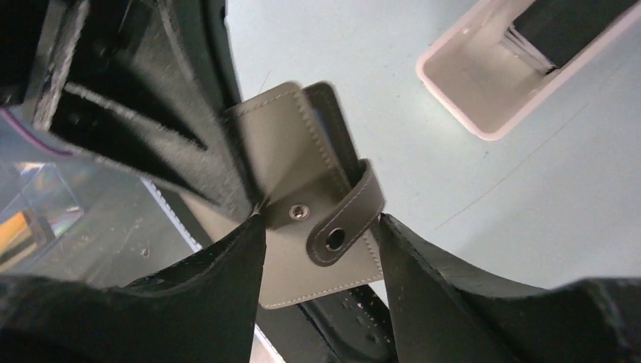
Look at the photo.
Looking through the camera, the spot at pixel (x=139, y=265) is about 43cm away.
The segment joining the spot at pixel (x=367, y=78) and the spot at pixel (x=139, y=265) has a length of 38cm.
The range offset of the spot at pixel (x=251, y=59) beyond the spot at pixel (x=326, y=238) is 26cm.
